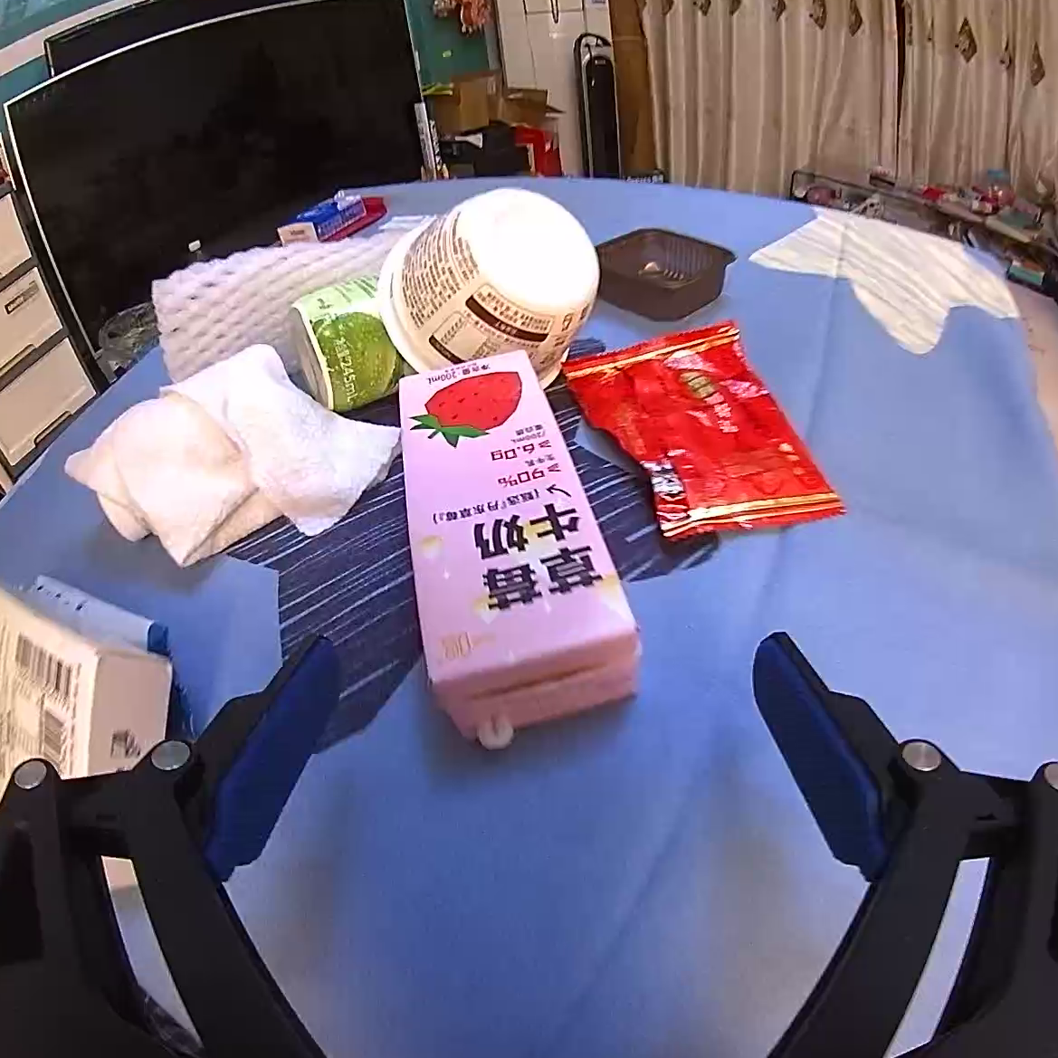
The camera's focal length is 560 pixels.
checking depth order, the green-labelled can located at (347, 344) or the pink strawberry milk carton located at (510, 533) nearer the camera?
the pink strawberry milk carton
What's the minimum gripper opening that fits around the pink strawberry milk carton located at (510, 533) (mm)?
47 mm
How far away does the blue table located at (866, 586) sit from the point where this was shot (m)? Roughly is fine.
0.16 m
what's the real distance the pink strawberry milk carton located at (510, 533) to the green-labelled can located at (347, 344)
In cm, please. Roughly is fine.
12 cm
